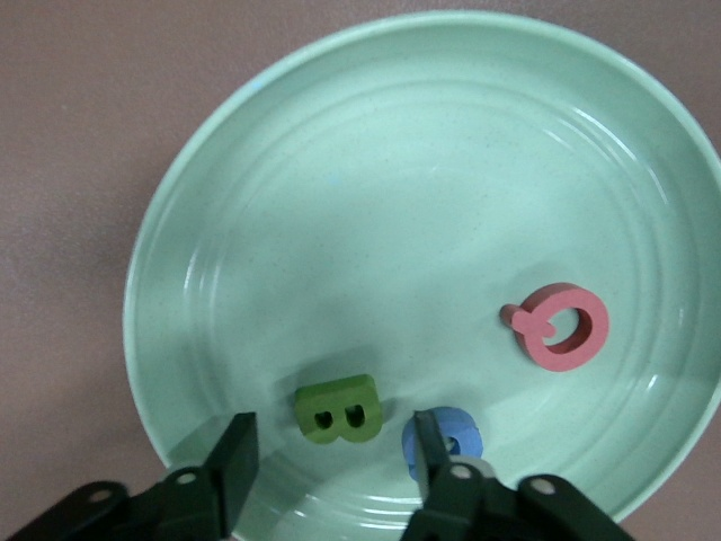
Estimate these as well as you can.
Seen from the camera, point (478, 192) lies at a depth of 15 cm.
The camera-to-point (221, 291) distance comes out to 15 cm.
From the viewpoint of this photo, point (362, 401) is 16 cm away.
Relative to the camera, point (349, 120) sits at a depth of 14 cm.
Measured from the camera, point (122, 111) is 14 cm away.
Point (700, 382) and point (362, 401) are 12 cm apart.
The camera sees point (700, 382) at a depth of 15 cm.
